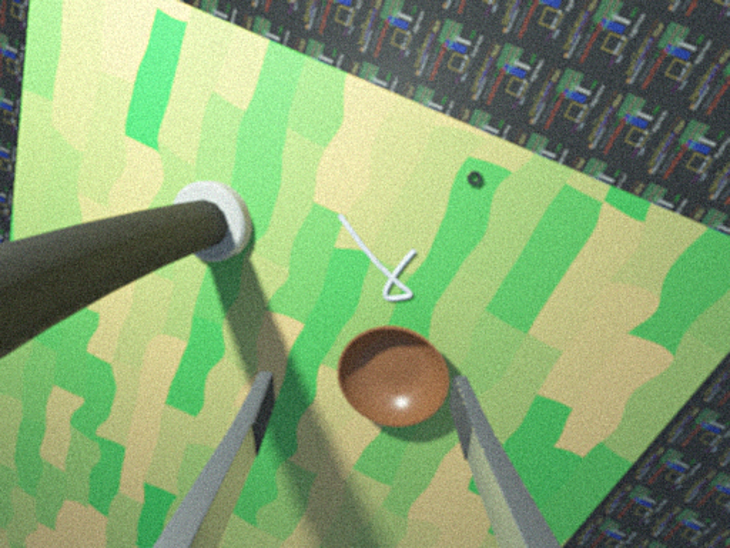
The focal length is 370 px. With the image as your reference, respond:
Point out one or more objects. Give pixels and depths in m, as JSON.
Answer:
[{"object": "bowl", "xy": [392, 376], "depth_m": 0.445}]

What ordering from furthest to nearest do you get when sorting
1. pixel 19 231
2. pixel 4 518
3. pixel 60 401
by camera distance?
pixel 4 518 > pixel 60 401 > pixel 19 231

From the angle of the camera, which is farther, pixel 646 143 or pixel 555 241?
pixel 646 143

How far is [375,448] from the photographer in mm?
483

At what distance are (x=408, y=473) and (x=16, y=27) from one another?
201.6 cm

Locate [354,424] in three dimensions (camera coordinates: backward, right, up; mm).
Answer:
(-479, -14, -193)

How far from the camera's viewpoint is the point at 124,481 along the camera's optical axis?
585mm

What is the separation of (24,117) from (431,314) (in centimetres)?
53.6

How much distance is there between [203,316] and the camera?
1.561ft

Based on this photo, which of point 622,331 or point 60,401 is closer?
point 622,331

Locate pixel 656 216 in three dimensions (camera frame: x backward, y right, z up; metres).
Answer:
(-0.354, 0.277, 0.055)

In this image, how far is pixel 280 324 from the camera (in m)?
0.459

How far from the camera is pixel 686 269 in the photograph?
0.361 metres

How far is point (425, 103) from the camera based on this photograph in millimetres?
1212

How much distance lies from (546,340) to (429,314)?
0.128 metres

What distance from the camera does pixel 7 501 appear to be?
652 mm

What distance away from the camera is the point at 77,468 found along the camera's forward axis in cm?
59.7

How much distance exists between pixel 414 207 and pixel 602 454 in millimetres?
357
